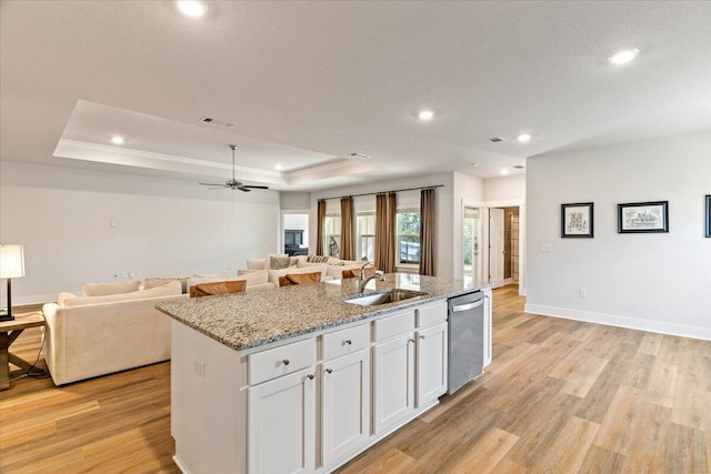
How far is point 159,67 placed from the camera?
2.57 m

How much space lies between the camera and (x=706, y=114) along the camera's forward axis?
368 centimetres

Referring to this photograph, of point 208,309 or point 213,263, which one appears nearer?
point 208,309

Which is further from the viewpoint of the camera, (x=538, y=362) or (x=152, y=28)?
(x=538, y=362)

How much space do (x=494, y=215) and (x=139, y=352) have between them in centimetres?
772

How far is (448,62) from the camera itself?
8.23ft

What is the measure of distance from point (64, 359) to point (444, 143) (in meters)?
4.85

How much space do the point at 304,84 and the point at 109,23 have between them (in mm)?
1348

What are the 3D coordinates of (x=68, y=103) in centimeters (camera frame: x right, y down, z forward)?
(-271, -126, 324)

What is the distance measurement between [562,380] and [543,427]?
0.97 meters

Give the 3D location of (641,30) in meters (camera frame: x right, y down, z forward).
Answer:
(1.76, -1.27, 2.11)

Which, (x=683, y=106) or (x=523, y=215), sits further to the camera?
(x=523, y=215)

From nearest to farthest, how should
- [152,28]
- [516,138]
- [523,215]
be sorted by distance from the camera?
[152,28], [516,138], [523,215]

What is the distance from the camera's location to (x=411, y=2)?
6.10 feet

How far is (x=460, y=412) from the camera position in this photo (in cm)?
263

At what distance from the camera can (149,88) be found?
2930 millimetres

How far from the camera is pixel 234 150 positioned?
19.8 ft

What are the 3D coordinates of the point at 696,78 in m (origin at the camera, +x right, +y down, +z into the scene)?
(2.77, -1.29, 2.79)

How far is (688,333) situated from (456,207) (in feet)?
12.9

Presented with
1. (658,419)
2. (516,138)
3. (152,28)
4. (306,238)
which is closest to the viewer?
(152,28)

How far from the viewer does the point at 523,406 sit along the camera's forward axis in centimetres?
272

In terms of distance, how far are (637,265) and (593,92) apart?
304 centimetres

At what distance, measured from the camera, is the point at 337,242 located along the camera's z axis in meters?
9.51
